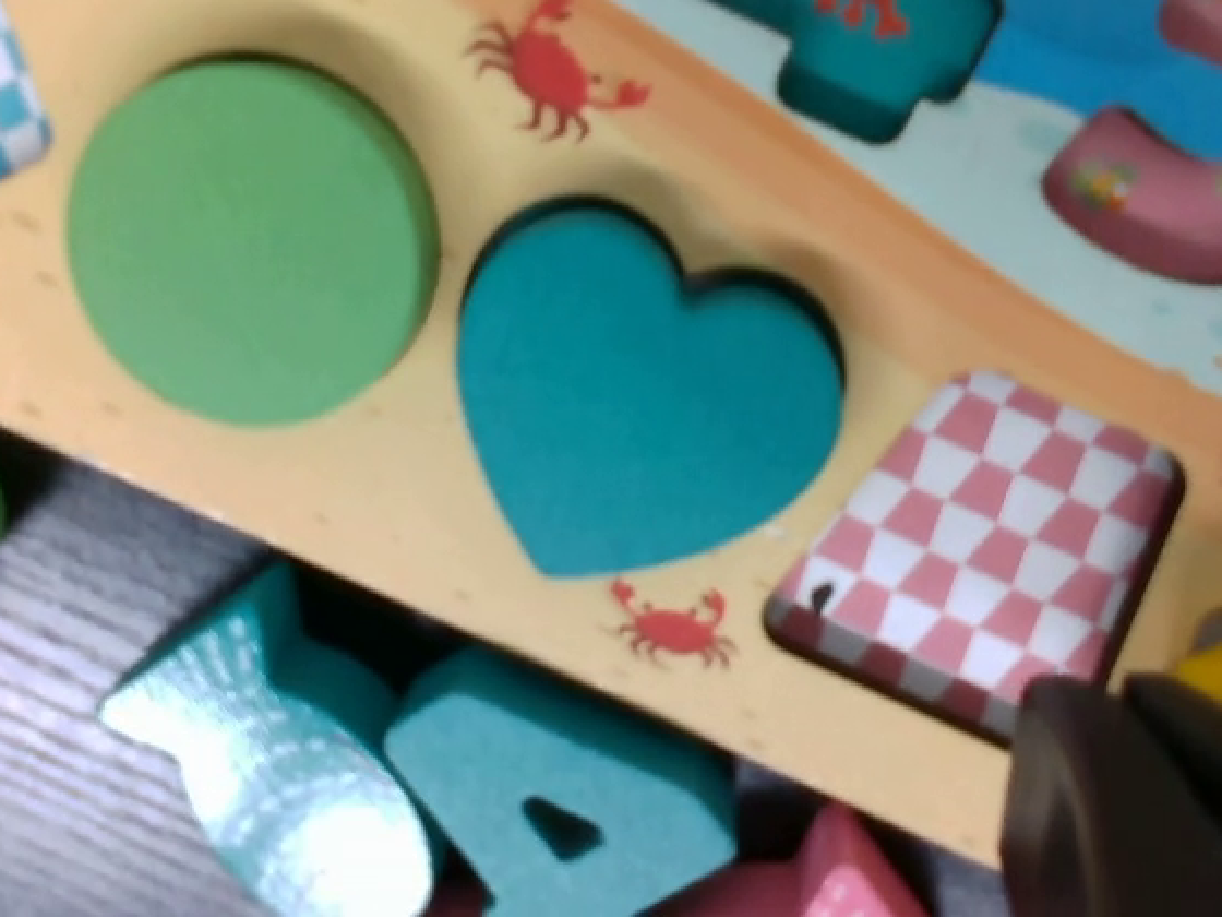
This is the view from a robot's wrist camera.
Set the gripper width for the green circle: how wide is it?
around 0.035 m
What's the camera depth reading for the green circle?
around 0.121 m
